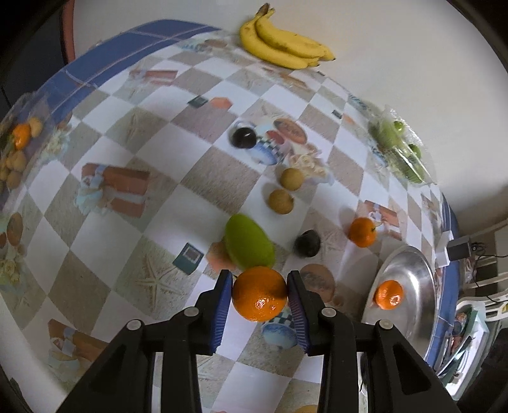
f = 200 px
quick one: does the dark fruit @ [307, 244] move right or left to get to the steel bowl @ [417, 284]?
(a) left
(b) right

(b)

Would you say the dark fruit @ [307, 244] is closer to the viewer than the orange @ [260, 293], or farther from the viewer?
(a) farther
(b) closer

(a)

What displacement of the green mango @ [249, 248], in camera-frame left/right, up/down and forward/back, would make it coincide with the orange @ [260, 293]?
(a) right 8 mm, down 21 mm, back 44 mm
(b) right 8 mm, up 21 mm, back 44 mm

(a)

